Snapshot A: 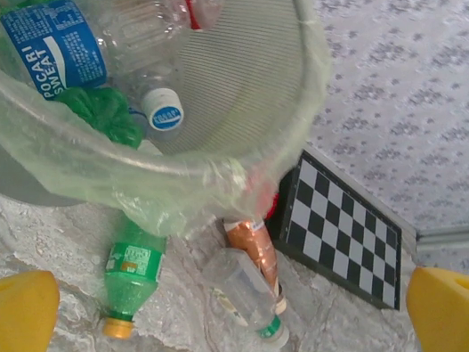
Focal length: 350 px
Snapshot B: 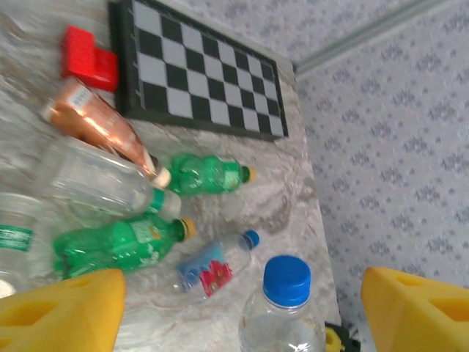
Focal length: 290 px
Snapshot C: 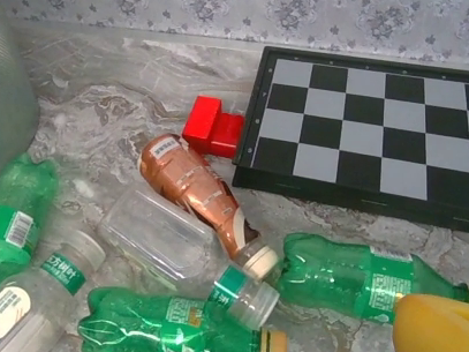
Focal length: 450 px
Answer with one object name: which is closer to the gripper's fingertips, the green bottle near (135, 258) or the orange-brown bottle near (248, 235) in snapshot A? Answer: the green bottle
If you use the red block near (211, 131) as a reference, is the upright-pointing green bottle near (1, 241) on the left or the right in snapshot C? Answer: left
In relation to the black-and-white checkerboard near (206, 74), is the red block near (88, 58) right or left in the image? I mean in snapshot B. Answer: left
